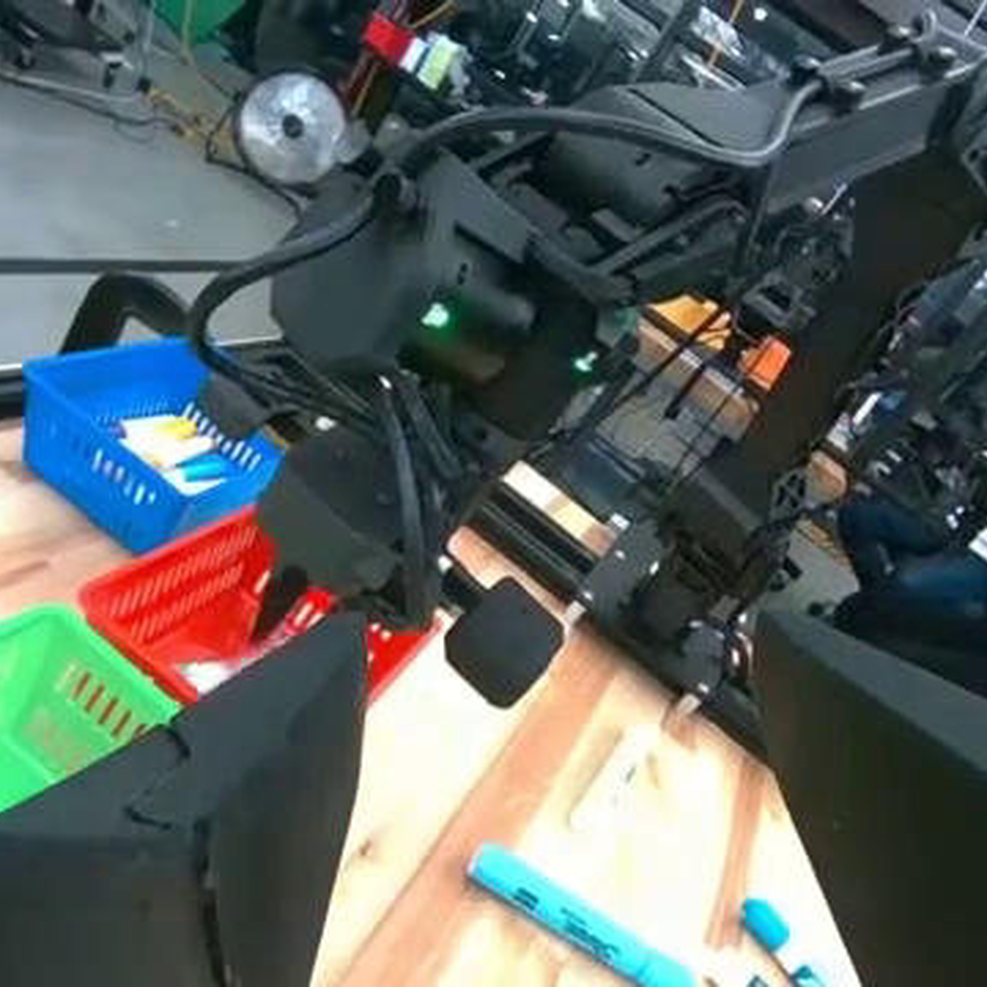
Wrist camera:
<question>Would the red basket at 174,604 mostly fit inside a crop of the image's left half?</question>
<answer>Yes</answer>
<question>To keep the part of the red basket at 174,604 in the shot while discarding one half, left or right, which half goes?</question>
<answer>Right</answer>
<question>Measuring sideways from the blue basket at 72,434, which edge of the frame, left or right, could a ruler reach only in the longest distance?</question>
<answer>Right</answer>
